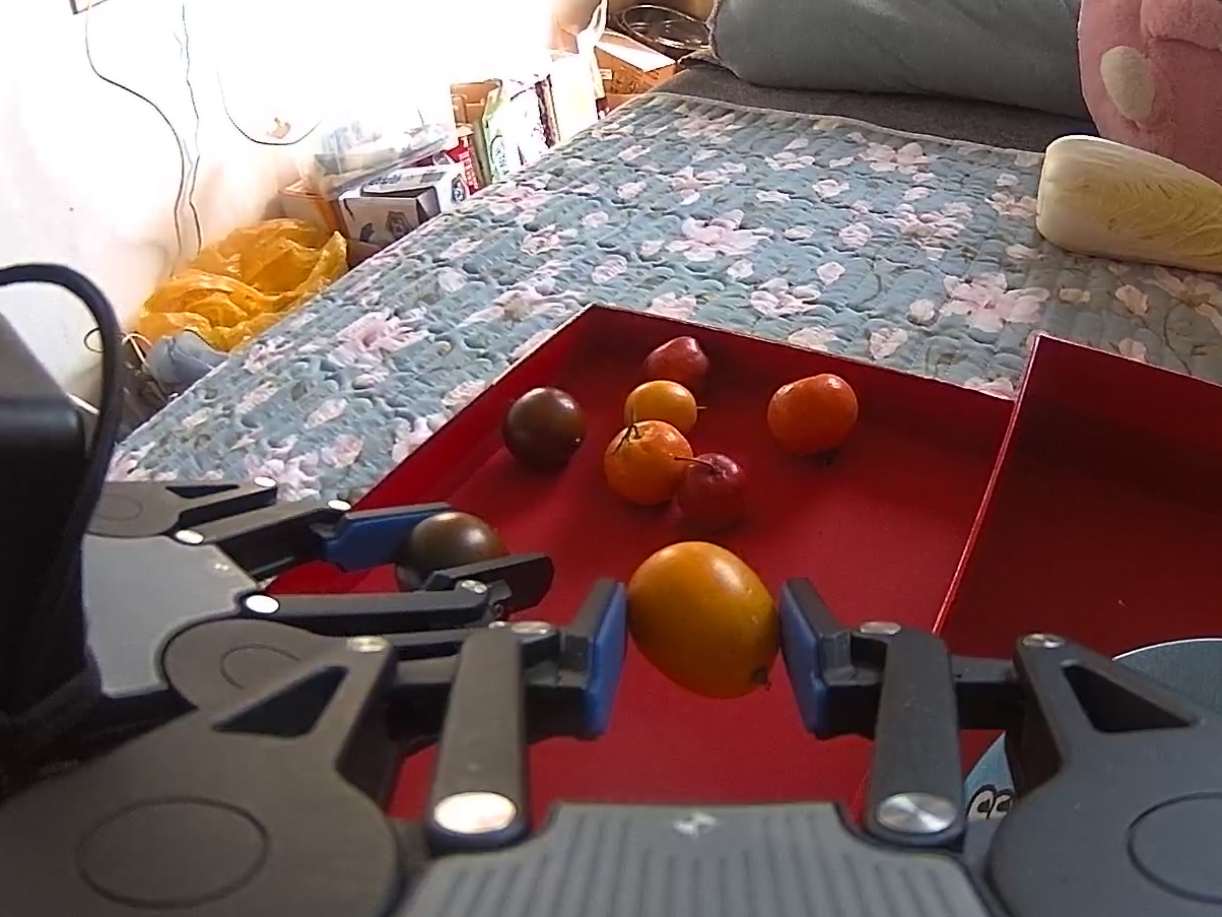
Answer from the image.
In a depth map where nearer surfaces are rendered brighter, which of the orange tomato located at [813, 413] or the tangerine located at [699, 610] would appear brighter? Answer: The tangerine
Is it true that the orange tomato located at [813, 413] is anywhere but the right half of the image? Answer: No
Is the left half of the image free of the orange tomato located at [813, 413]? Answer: Yes
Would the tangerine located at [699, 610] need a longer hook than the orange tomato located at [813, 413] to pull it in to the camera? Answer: No
